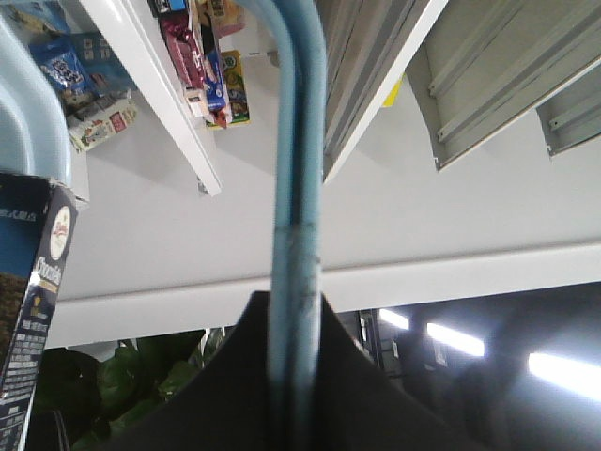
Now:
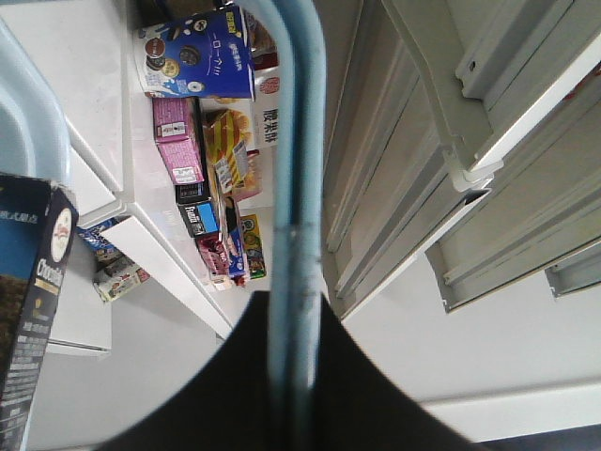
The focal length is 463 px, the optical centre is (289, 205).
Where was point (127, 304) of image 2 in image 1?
[105, 163]
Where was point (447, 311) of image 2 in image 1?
[438, 168]
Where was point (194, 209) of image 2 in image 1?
out of view
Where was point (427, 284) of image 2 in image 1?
[419, 146]
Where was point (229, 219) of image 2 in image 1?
[205, 38]
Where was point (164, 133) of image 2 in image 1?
out of view
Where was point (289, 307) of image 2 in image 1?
on the gripper
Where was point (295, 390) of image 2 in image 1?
on the gripper
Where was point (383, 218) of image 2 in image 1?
[380, 14]
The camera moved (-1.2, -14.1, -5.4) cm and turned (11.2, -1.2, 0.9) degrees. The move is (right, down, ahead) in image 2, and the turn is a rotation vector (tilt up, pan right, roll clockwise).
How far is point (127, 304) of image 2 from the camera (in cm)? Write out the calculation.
Match in image 1: (105, 163)
Lens distortion: small
With the camera's turn undone = (105, 163) rotated by (-11.2, 1.2, -0.9) degrees = (116, 257)
Shift in y = 257 - 304 = -47 px
Pixels from centre = 257 - 205 = 52 px
Depth = (focal length * move down - pixels from centre * move ahead) / shift = (463 * (-14.1) - 52 * (-5.4)) / (-47) = (-6528.3 - (-280.8)) / (-47) = -6247.5 / (-47) = 132.9 cm
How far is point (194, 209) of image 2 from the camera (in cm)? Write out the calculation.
Match in image 1: out of view, so can't triangulate
Depth by eye ≈ 54.6 cm
